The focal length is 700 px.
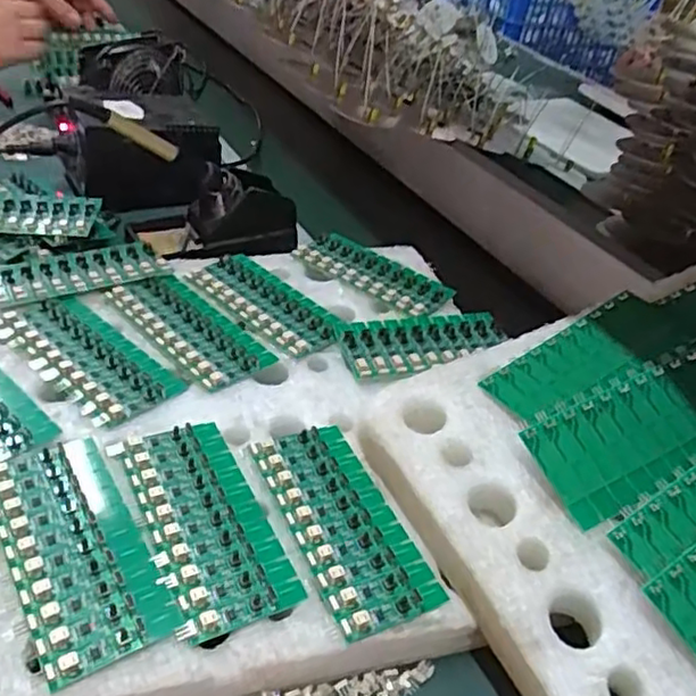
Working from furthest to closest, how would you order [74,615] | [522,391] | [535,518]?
[522,391] → [535,518] → [74,615]

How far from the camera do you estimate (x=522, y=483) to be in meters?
0.392

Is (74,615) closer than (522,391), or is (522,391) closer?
(74,615)

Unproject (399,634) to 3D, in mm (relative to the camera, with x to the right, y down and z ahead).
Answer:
(26, 145, 353)

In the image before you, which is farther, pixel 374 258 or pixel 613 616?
pixel 374 258

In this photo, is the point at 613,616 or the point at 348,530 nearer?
the point at 613,616

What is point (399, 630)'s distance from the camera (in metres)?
0.354

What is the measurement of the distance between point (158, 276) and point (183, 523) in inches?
9.76

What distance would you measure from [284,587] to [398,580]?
61 millimetres

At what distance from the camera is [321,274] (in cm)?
60.8

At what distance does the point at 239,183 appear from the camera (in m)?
0.642

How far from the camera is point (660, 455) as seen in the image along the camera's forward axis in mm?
397

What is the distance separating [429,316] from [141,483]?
10.66 inches

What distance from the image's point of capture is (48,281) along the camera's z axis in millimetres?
536

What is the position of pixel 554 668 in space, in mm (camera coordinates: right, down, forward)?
(97, 150, 326)

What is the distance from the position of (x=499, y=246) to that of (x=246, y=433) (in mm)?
419

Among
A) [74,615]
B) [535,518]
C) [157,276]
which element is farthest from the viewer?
[157,276]

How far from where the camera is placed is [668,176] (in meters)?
0.697

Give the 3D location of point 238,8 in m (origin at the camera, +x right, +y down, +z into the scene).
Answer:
(-0.160, -0.494, 1.015)

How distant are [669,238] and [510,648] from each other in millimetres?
509

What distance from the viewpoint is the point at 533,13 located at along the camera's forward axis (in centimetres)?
225.6

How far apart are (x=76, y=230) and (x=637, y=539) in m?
0.503

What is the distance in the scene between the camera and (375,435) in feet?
1.384
